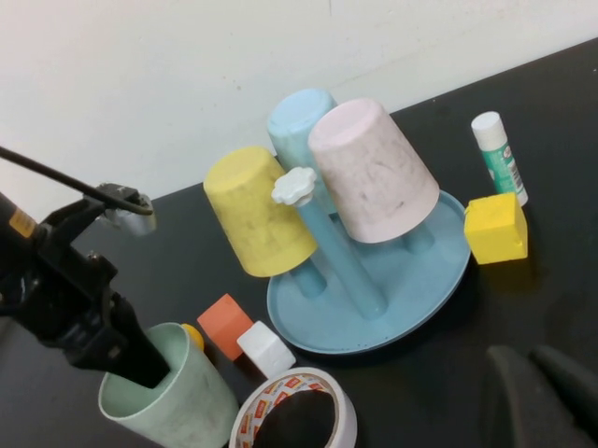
- distance from pixel (326, 366) to the cup at pixel (169, 400)? (in cm)
(Use n/a if it's out of view.)
- 11cm
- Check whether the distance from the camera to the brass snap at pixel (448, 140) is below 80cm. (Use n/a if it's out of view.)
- n/a
